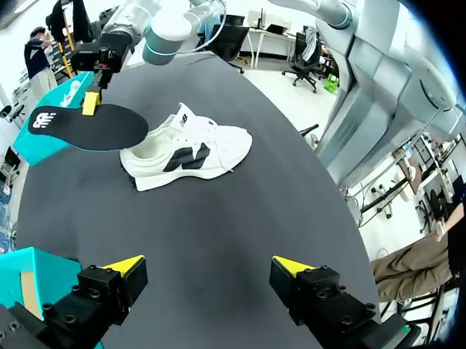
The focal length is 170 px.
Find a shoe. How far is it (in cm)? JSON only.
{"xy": [189, 146], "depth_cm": 31.3}
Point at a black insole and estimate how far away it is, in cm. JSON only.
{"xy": [116, 127], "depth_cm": 24.8}
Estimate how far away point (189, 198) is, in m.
0.35
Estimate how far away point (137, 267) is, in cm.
8.5
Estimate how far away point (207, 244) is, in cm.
31.3
